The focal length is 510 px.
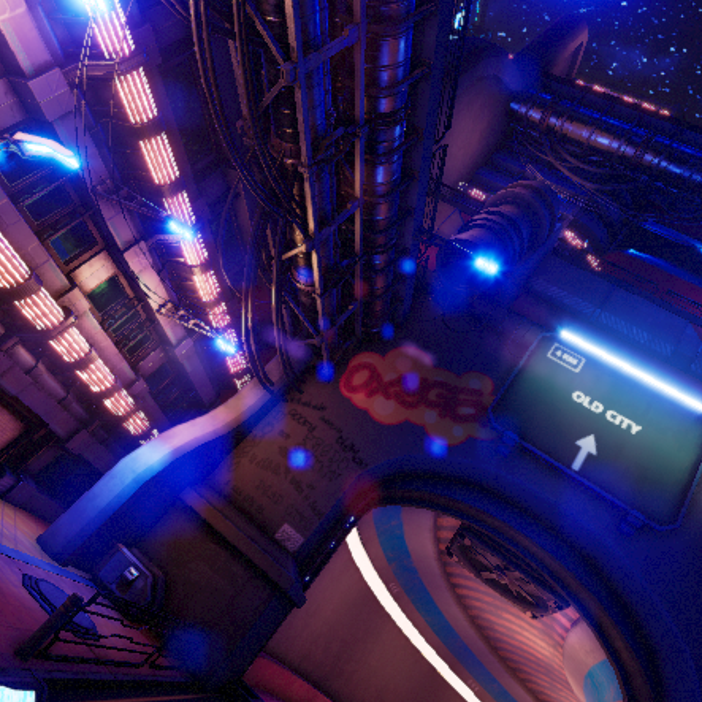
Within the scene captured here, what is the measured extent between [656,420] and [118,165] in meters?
21.1

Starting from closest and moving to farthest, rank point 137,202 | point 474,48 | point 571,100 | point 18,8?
1. point 18,8
2. point 137,202
3. point 474,48
4. point 571,100

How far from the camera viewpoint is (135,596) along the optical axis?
609 inches

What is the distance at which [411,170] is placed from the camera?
16494 mm

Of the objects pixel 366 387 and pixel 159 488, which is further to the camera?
pixel 366 387

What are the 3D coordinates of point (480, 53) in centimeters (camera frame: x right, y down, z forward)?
(847, -1932, 3260)

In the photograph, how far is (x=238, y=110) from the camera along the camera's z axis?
1554cm

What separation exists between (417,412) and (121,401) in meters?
11.3

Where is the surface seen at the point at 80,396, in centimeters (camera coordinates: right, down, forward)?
(-901, 153, 1713)

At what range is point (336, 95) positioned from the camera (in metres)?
15.2

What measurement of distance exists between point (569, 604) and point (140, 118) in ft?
80.2

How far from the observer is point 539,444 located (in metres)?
19.6

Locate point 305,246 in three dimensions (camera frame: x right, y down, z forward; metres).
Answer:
(-1.32, -3.06, 14.84)

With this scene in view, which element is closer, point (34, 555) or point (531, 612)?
point (34, 555)

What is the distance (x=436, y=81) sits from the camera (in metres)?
14.2

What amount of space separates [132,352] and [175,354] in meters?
1.47

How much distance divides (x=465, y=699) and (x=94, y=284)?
44928 mm

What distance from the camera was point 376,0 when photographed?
11521mm

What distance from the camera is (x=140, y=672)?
470 inches

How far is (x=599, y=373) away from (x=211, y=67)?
18702mm

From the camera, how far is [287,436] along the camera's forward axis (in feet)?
67.7

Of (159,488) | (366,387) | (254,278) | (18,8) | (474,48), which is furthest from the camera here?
(474,48)

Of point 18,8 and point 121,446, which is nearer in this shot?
point 18,8
